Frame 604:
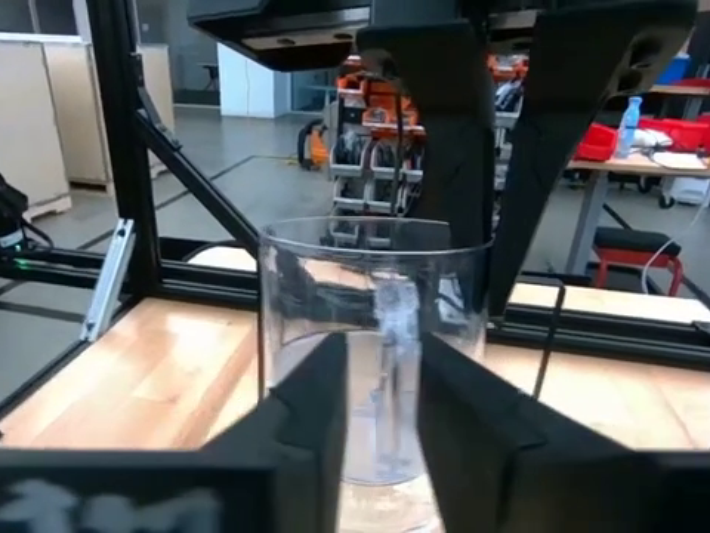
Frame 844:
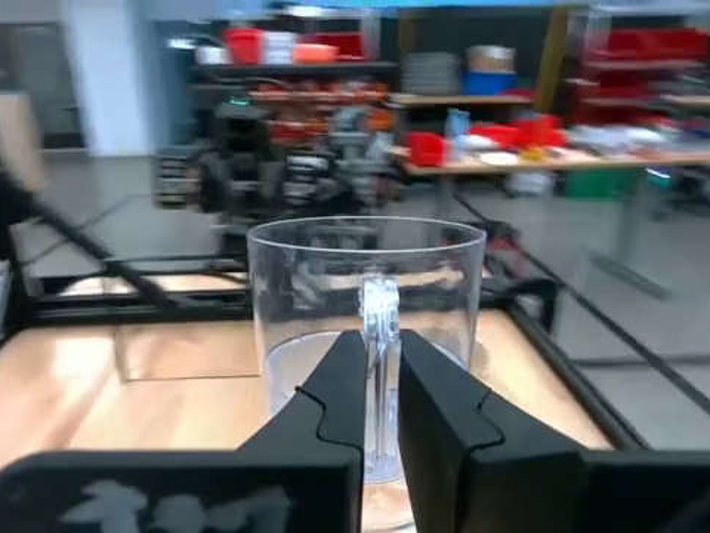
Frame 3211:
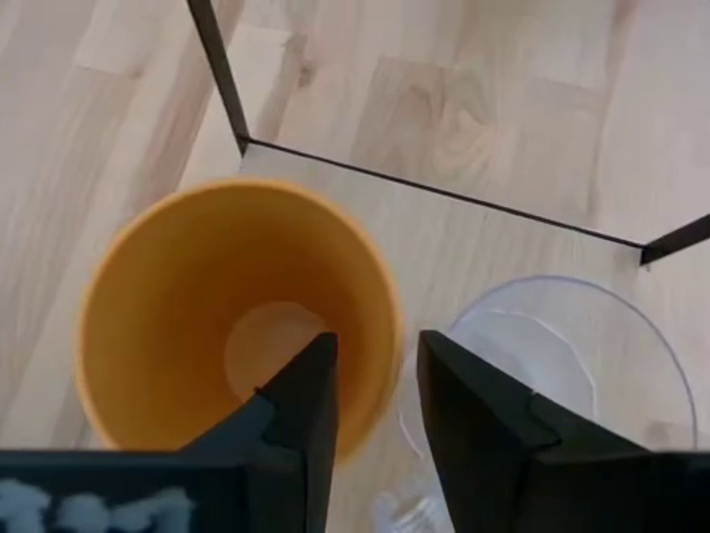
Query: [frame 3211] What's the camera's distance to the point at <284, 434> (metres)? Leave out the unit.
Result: 0.061
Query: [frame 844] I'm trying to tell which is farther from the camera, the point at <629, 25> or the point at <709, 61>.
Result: point at <629, 25>
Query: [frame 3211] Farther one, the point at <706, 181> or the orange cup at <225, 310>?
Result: point at <706, 181>
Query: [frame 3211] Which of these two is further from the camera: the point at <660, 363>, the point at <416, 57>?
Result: point at <416, 57>
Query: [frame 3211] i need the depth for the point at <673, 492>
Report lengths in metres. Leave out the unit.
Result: 0.037
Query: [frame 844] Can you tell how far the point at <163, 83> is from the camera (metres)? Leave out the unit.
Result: 4.822
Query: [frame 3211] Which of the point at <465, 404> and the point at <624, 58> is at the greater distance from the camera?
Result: point at <624, 58>
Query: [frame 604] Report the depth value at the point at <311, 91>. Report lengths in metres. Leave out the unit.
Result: 5.095
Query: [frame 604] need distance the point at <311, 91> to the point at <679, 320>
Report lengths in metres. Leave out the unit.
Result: 4.961
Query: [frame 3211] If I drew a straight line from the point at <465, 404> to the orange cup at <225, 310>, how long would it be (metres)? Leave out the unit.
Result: 0.098
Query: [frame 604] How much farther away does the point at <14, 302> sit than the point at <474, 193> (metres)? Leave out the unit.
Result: 1.995
